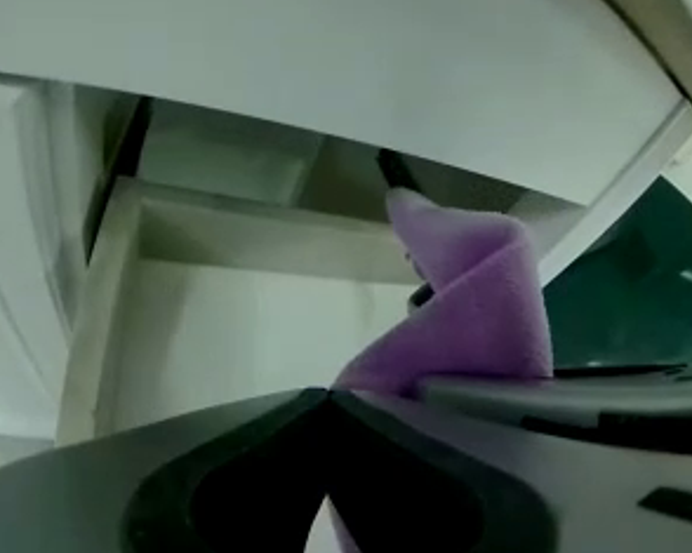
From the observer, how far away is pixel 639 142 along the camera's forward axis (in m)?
0.161

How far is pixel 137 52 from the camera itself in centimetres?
7.5

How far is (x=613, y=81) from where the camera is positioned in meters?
0.119

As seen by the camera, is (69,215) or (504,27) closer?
(504,27)

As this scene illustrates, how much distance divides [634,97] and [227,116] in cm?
56.2

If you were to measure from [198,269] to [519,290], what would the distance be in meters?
0.175

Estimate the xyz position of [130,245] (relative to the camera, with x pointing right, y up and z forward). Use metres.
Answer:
(-0.102, 0.012, 0.151)

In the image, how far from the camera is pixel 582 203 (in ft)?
0.654

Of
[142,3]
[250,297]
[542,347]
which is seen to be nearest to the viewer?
[142,3]

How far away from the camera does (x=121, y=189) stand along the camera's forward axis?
152mm

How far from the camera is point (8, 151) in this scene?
8.3 centimetres

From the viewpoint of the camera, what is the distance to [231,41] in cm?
8.0

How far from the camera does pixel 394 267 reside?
253 mm

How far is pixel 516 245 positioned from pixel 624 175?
13.2 cm

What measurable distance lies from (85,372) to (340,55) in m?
0.141

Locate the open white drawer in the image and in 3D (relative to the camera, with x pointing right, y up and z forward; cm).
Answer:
(213, 328), at (-7.6, -3.1, 19.9)

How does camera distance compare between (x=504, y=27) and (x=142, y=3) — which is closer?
(x=142, y=3)

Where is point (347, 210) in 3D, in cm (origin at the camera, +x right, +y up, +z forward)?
(0.2, 9.2, 49.0)
